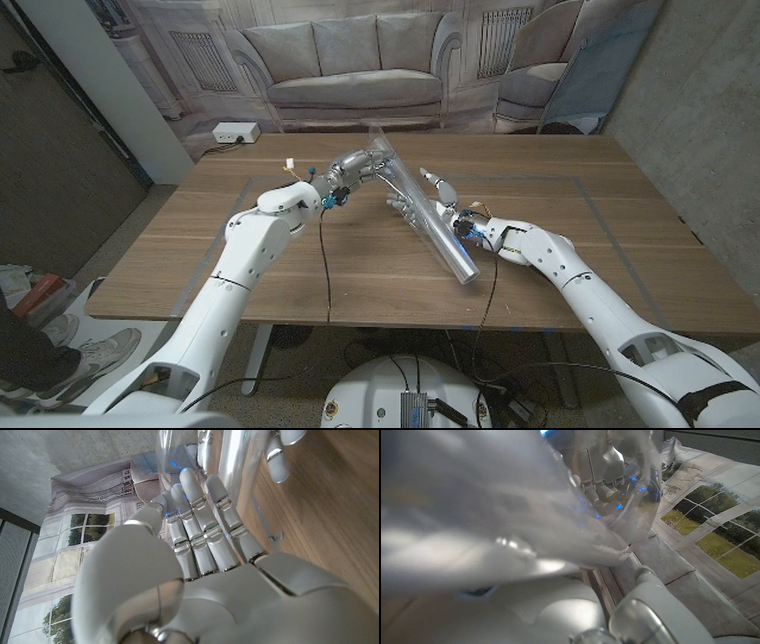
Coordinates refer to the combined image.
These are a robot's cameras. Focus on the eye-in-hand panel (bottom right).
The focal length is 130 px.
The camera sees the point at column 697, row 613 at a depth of 41.0 centimeters.
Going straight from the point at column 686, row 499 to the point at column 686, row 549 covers 23.9 centimeters.
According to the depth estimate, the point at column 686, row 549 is 51.3 centimeters from the camera.
